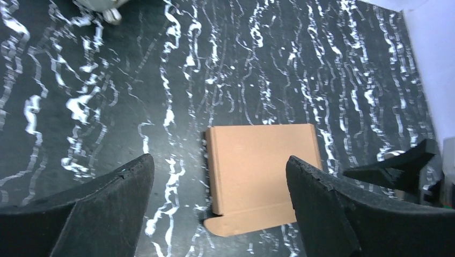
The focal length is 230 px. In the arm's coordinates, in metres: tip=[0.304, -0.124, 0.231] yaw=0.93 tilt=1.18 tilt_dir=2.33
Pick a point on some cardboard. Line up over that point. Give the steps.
Cardboard: pixel (250, 150)
Going straight down, the gripper lands at: (165, 178)
Offset right in the picture ≈ 0.124 m
Offset up in the picture ≈ 0.046 m
Picture right, in the arm's axes = (cos(yaw), sin(yaw)) = (cos(0.93), sin(0.93)) = (0.598, 0.802)
Picture up, in the arm's axes = (-sin(yaw), cos(yaw)) = (-0.802, 0.598)
Move = offset right × picture right + offset up × picture up = 0.124 × (0.598, 0.802) + 0.046 × (-0.802, 0.598) = (0.037, 0.127) m
New position = tip + move = (0.304, -0.124) + (0.037, 0.127) = (0.341, 0.003) m
Distance to move = √(0.037² + 0.127²) = 0.132 m
Lined up to begin with (within 0.02 m)? 0.132 ≥ 0.02, so no
